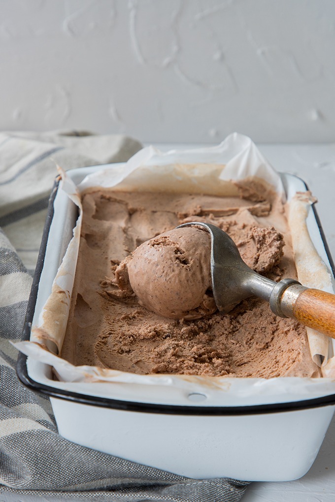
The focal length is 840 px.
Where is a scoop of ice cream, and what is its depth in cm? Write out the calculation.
Location: (172, 274)
Edge pixels: (117, 269), (211, 279)
Apparent size = √((211 - 117)² + (279 - 269)²) = 95 px
Physical size ≈ 5.8 cm
Distance from the camera = focal length × physical size / apparent size = 840 × 5.8 / 95 = 51.3 cm
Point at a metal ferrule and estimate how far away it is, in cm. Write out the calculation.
Location: (290, 298)
Edge pixels: (282, 316), (298, 282)
Apparent size = √((298 - 282)² + (316 - 282)²) = 38 px
Physical size ≈ 2.1 cm
Distance from the camera = focal length × physical size / apparent size = 840 × 2.1 / 38 = 46.4 cm
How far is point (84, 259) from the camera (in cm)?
54.8
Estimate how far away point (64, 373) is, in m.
0.44
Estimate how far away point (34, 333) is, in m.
0.46
